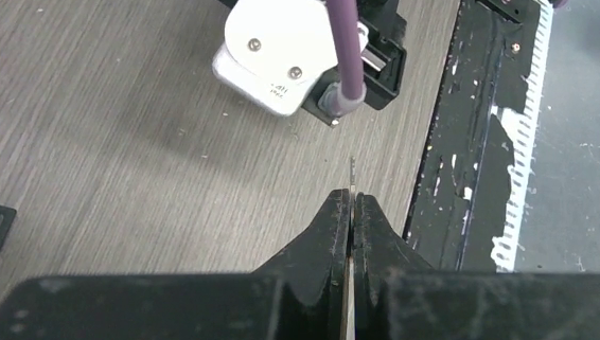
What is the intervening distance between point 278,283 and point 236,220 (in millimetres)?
300

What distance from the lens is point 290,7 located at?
0.214m

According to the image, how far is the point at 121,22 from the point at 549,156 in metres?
0.424

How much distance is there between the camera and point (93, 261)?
301mm

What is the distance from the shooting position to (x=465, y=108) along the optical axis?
433 millimetres

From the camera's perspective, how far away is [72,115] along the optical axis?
1.006 ft

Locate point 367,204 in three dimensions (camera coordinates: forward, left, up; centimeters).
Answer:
(12.8, -1.9, -1.0)

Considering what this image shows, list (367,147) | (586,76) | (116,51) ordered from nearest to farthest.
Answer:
(116,51), (367,147), (586,76)

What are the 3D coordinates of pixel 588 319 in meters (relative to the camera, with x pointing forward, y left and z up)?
(0.031, -0.020, -0.011)

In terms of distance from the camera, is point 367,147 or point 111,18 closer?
point 111,18

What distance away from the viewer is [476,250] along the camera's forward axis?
0.409 meters

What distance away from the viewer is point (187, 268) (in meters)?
0.320

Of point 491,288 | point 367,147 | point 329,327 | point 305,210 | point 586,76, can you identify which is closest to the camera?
point 491,288

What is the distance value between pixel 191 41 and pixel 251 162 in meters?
0.098

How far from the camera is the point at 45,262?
11.49 inches

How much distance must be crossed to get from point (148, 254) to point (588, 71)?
52.0 cm

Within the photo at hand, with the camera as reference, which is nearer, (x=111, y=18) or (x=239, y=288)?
(x=239, y=288)

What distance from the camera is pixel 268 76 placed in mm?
192

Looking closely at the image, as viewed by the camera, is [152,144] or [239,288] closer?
[239,288]

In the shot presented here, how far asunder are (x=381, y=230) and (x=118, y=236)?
0.797ft

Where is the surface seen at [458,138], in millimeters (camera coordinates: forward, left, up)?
(423, -152, 30)

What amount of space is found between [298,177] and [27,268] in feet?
0.585

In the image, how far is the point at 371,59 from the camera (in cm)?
24.3
